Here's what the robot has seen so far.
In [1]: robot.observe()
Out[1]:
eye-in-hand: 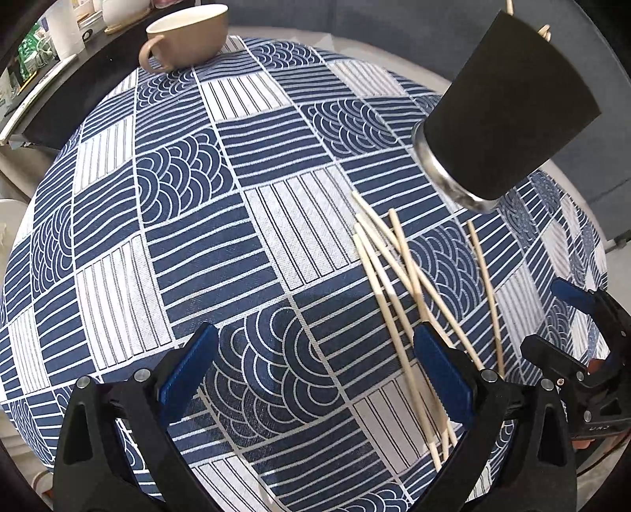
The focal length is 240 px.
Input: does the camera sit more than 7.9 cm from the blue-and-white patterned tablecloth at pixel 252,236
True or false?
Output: True
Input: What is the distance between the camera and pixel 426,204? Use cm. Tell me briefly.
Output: I'd say 17.7 cm.
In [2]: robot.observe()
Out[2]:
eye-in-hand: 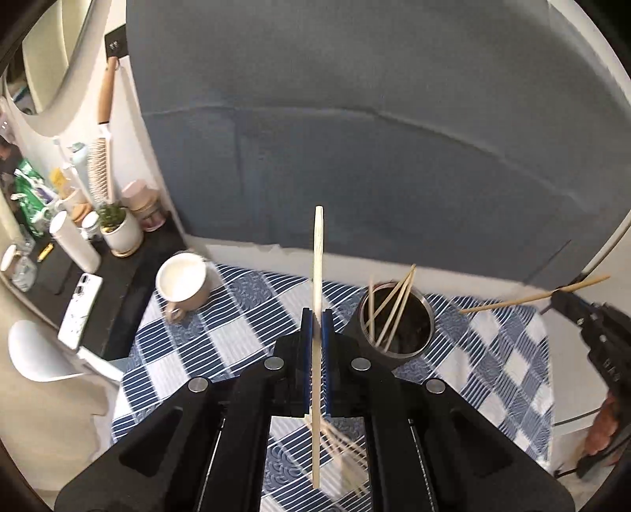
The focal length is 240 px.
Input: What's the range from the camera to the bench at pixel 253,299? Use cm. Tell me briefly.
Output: 44.7 cm from the camera.
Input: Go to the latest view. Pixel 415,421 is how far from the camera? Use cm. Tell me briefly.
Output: Looks like 6.2 cm.
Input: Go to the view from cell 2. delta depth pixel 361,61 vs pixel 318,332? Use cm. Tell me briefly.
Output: Roughly 9.5 cm.
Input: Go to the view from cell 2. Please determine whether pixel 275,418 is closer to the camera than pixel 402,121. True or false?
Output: False
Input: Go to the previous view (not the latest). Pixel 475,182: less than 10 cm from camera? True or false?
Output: False
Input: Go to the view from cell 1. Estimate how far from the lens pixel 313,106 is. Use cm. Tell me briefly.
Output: I'd say 19.3 cm.
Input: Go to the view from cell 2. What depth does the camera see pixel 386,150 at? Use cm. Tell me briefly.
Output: The camera is 31.0 cm from pixel 386,150.
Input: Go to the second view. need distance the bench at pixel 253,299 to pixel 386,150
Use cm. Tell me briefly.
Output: ~34.6 cm
